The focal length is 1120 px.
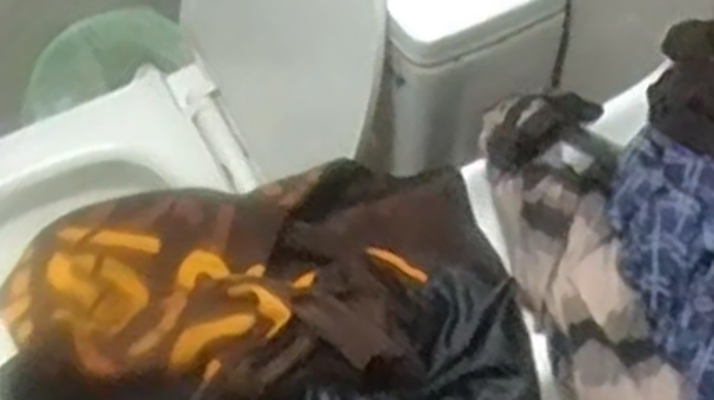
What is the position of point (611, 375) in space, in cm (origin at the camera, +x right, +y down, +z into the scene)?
(15.5, 10.7, 68.7)

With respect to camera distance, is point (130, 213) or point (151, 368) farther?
point (130, 213)

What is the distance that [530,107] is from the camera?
2.294 feet

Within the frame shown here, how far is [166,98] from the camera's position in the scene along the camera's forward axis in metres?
1.260

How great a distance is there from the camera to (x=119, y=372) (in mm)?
606

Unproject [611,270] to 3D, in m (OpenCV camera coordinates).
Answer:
(0.154, 0.043, 0.684)

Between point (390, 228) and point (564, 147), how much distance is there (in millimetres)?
122

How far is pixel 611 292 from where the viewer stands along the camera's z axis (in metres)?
0.681

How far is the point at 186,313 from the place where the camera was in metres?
0.604

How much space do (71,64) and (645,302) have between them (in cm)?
105.3

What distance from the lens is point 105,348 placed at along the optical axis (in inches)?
23.89

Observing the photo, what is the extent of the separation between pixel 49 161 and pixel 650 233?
799 mm

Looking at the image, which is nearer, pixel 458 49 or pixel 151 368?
pixel 151 368

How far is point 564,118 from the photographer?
688mm

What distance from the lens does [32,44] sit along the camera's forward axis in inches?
59.95

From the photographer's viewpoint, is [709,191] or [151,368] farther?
[709,191]

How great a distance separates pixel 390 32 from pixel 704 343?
1.160 ft

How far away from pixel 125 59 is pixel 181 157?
0.358 meters

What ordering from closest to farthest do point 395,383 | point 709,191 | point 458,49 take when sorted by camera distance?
point 395,383 → point 709,191 → point 458,49

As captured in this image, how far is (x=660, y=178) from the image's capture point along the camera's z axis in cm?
68.5

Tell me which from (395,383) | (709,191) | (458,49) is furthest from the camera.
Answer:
(458,49)

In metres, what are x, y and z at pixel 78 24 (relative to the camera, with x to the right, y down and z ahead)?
(-0.377, -0.237, 1.510)

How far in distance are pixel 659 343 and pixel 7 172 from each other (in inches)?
32.04
